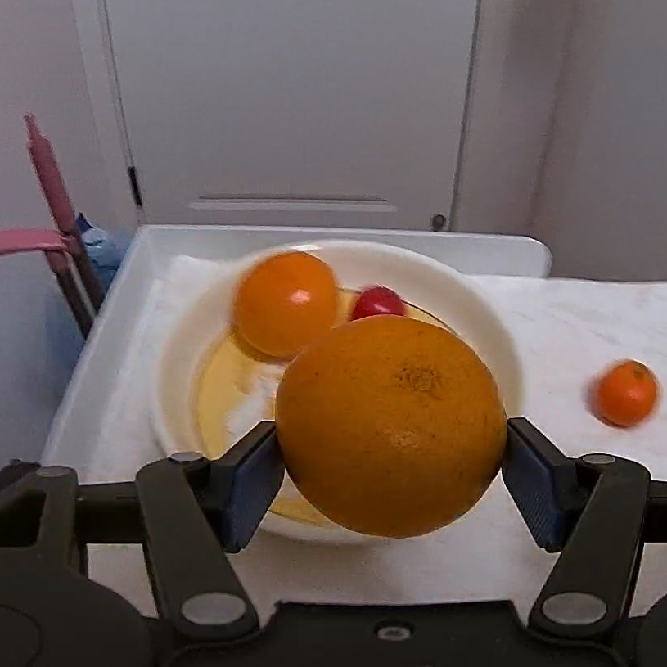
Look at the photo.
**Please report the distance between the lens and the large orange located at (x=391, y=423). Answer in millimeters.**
approx. 125 millimeters

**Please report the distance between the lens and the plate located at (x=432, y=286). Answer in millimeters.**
approx. 375 millimeters

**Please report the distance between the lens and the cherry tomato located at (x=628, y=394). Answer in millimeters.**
approx. 319 millimeters

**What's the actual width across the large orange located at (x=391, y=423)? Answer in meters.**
approx. 0.051 meters

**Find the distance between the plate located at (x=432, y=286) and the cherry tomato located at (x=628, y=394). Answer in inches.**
approx. 5.3 inches

